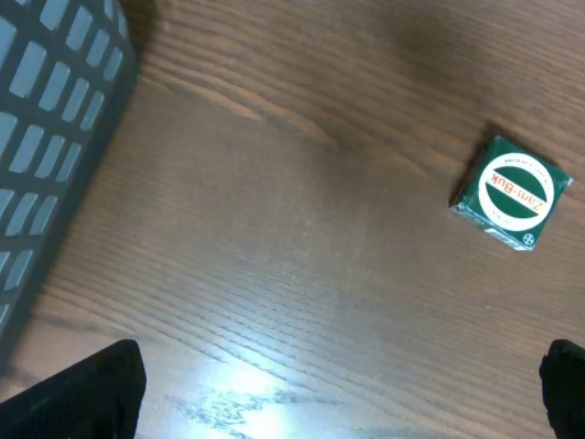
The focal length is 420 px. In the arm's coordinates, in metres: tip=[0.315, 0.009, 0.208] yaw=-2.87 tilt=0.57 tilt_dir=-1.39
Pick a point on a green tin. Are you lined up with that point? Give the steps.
Green tin: at (507, 199)
Spot straight below the gripper: (319, 294)
Gap right in the picture ≈ 0.132 m
Gap up in the picture ≈ 0.069 m
Picture right, in the arm's axes = (cos(yaw), sin(yaw)) = (cos(-2.87), sin(-2.87)) = (-0.963, -0.268)
Picture up, in the arm's axes = (-sin(yaw), cos(yaw)) = (0.268, -0.963)
Move = gap right × picture right + gap up × picture up = 0.132 × (-0.963, -0.268) + 0.069 × (0.268, -0.963) = (-0.109, -0.102) m
Goal = tip + move = (0.315, 0.009) + (-0.109, -0.102) = (0.206, -0.093) m
Length of the move = √((-0.109)² + (-0.102)²) = 0.149 m
Lined up (within 0.02 m)? 0.149 ≥ 0.02, so no
